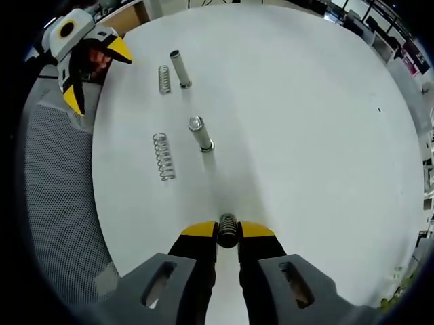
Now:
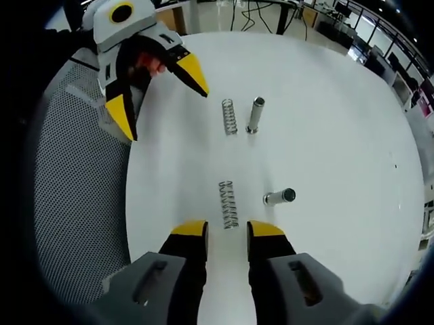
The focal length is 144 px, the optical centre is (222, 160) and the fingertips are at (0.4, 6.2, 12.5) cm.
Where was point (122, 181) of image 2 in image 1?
[89, 167]
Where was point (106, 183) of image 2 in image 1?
[78, 175]
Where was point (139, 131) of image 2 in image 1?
[98, 116]
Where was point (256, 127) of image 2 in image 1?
[188, 81]
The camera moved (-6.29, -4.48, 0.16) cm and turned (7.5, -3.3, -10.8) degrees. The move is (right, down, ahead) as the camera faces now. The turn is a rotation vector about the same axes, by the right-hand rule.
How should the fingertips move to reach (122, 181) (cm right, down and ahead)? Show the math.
In image 1: (89, 167)
Lens distortion: too large to triangulate
Depth ≈ 18.6 cm
Right of the camera ≈ -15.8 cm
Down from the camera ≈ 3.3 cm
From the fingertips = (right, down, depth) - fingertips = (-15.8, 3.3, 18.6) - (0.4, 6.2, 12.5) = (-16.2, -2.9, 6.1) cm
Between the fingers? no
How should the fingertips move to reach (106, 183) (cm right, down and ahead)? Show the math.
In image 1: (78, 175)
Lens distortion: too large to triangulate
Depth ≈ 15.7 cm
Right of the camera ≈ -16.9 cm
Down from the camera ≈ 3.4 cm
From the fingertips = (right, down, depth) - fingertips = (-16.9, 3.4, 15.7) - (0.4, 6.2, 12.5) = (-17.3, -2.8, 3.2) cm
Between the fingers? no
